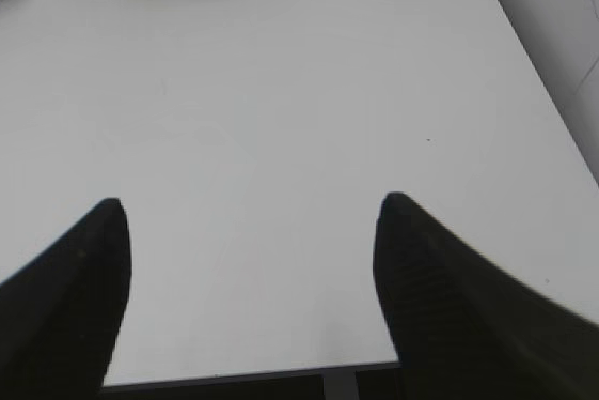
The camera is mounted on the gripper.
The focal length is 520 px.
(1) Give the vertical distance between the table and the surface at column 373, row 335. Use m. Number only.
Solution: 0.000
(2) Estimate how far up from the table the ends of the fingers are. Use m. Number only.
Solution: 0.216
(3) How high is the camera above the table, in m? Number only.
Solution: 0.328
